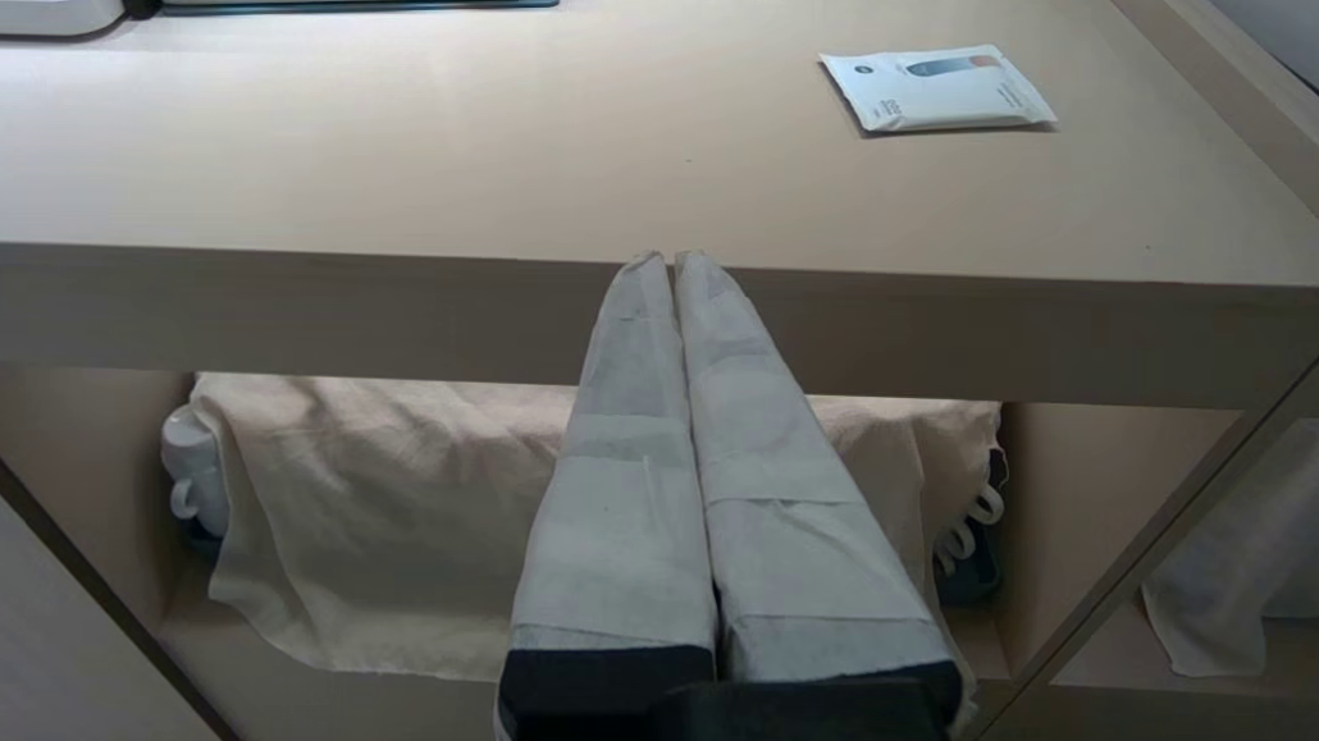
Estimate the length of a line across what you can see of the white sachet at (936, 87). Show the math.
Real span ≈ 12.0 cm
Edges: (843, 92), (1030, 84)
Span in pixels = √((1030 - 843)² + (92 - 84)²) = 187 px
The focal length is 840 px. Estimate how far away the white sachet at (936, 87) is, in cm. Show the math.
Depth = focal length × real span / span in pixels = 840 × 12.0 / 187 = 53.9 cm
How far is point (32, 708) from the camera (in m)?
0.90
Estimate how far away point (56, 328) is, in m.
0.48
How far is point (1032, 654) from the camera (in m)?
0.74
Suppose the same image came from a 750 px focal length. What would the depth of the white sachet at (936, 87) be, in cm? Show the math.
Depth = focal length × real span / span in pixels = 750 × 12.0 / 187 = 48.1 cm
